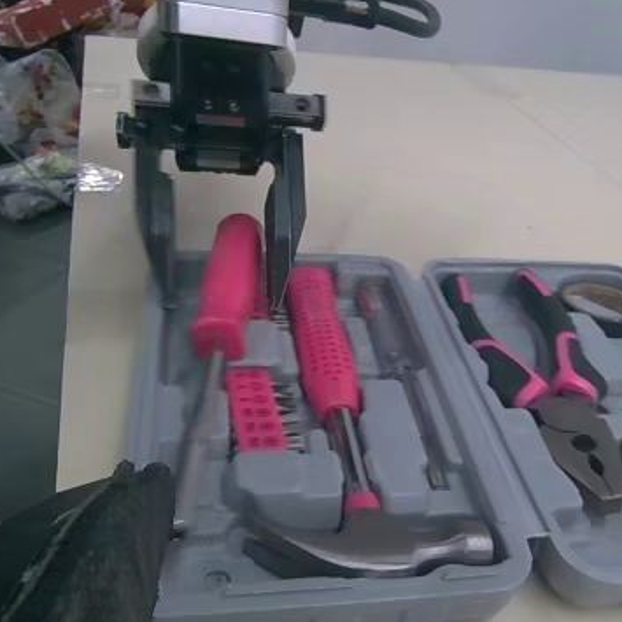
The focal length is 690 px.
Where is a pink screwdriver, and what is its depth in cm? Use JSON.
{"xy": [328, 372], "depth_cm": 26.2}
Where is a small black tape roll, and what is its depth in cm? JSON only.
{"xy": [614, 307], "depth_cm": 33.9}
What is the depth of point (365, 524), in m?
0.211
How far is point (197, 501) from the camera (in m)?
0.219
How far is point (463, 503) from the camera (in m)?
0.228
